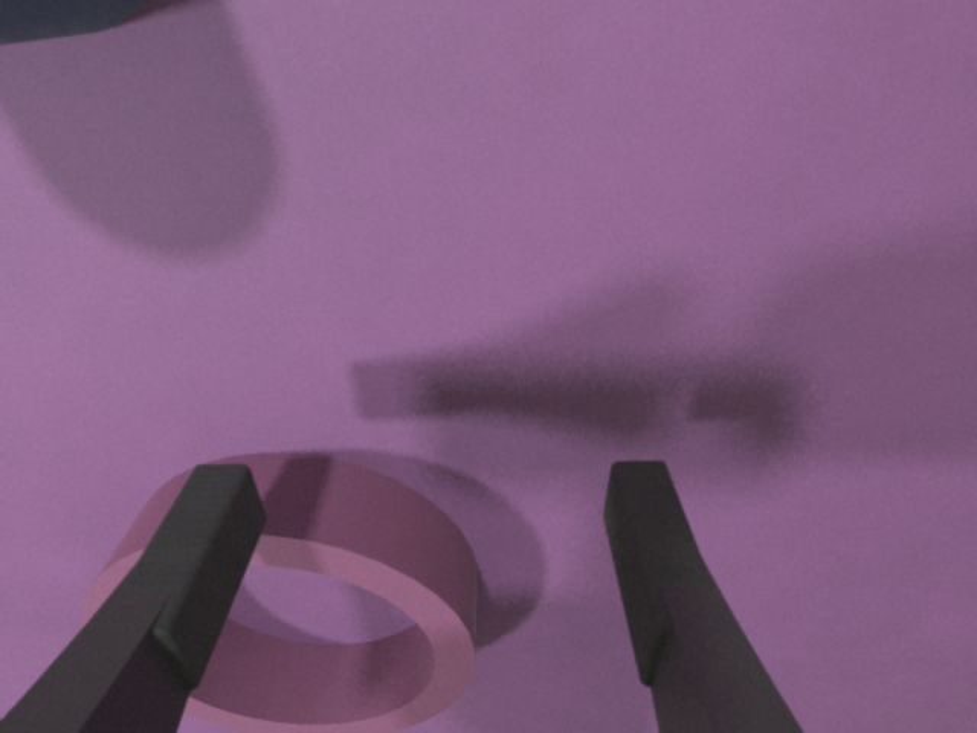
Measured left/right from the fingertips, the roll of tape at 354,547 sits 0.018 m to the left.
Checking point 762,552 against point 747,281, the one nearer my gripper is point 747,281.
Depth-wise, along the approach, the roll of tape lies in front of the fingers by 0.005 m.
